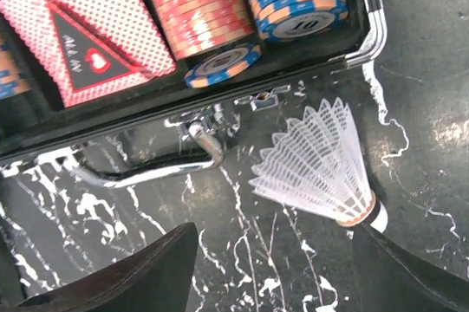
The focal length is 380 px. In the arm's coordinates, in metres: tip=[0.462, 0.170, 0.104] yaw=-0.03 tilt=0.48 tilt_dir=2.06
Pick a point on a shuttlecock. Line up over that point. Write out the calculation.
Shuttlecock: at (317, 166)
Going straight down, the gripper lands at: (311, 157)
Offset right in the image ~ 0.004 m
Offset up in the image ~ -0.005 m
Image right, in the arm's axes = (cos(yaw), sin(yaw)) = (cos(-0.03), sin(-0.03)) = (1.000, -0.030)
Image up, in the arm's axes = (-sin(yaw), cos(yaw)) = (0.030, 1.000)
Move = offset right * image right + offset up * image up = 0.004 * (1.000, -0.030) + (-0.005) * (0.030, 1.000) = (0.004, -0.005) m
New position = tip + move = (0.462, 0.170) + (0.004, -0.005) = (0.466, 0.165) m
Length of the move = sqrt(0.004**2 + (-0.005)**2) = 0.006 m
Already lined up (within 0.02 m)? 0.006 < 0.02, so yes
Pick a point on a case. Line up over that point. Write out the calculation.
Case: at (40, 119)
Going straight down, the gripper lands at: (311, 157)
Offset right in the image ~ -0.161 m
Offset up in the image ~ 0.020 m
Image right, in the arm's axes = (cos(yaw), sin(yaw)) = (cos(-0.03), sin(-0.03)) = (1.000, -0.030)
Image up, in the arm's axes = (-sin(yaw), cos(yaw)) = (0.030, 1.000)
Move = offset right * image right + offset up * image up = -0.161 * (1.000, -0.030) + 0.020 * (0.030, 1.000) = (-0.160, 0.025) m
New position = tip + move = (0.462, 0.170) + (-0.160, 0.025) = (0.302, 0.195) m
Length of the move = sqrt((-0.160)**2 + 0.025**2) = 0.162 m
Already lined up (within 0.02 m)? 0.162 >= 0.02, so no
